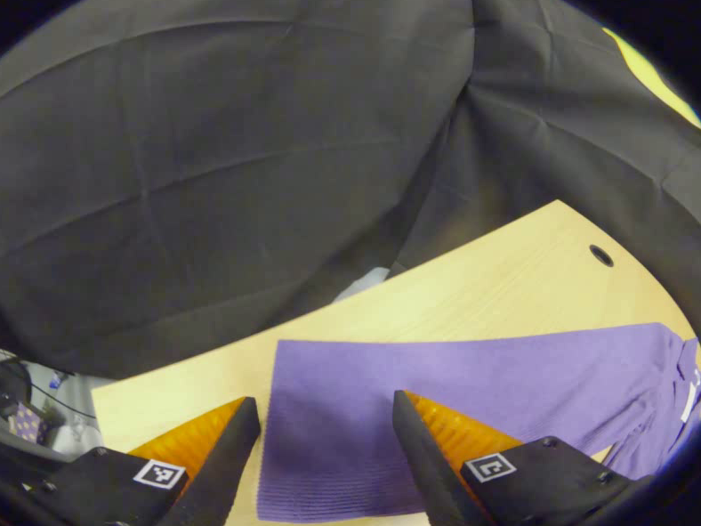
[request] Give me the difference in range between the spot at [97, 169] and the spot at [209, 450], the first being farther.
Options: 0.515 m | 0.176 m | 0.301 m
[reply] 0.301 m
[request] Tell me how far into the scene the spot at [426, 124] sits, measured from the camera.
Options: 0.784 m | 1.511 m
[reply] 0.784 m
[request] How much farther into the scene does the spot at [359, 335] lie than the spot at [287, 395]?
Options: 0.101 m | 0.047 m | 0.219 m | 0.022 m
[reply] 0.047 m
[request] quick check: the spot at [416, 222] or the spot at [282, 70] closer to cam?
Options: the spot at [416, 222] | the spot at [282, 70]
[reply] the spot at [282, 70]
